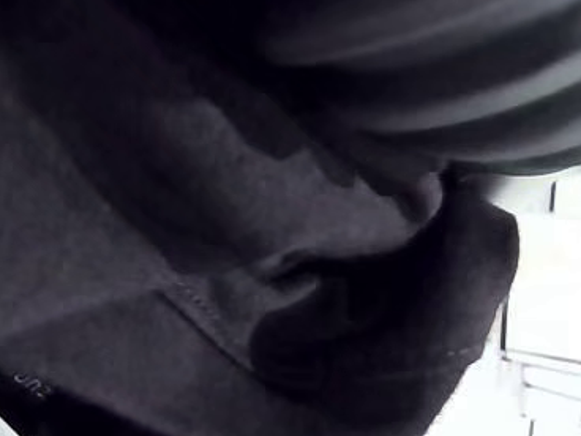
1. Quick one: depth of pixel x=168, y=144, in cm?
5.9cm
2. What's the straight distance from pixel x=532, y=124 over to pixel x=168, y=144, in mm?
45mm
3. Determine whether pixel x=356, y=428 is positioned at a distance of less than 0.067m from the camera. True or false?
False
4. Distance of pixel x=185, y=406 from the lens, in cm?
7.5cm
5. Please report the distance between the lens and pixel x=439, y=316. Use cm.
8.5cm
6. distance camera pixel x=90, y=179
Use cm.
5.7cm
